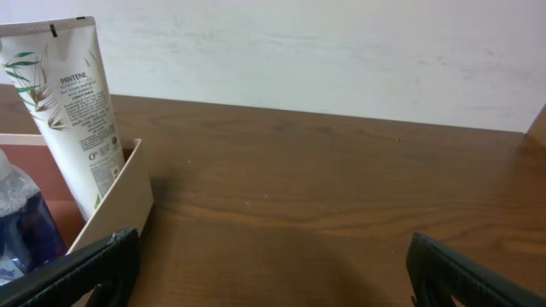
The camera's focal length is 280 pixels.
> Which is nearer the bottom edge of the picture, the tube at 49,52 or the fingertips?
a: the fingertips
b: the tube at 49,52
a
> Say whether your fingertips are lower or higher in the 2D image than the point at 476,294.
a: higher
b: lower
a
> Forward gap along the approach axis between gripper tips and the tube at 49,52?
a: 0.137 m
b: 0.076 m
a
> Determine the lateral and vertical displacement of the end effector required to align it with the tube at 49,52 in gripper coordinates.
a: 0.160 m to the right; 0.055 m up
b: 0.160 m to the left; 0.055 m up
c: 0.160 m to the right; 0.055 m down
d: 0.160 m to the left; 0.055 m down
b
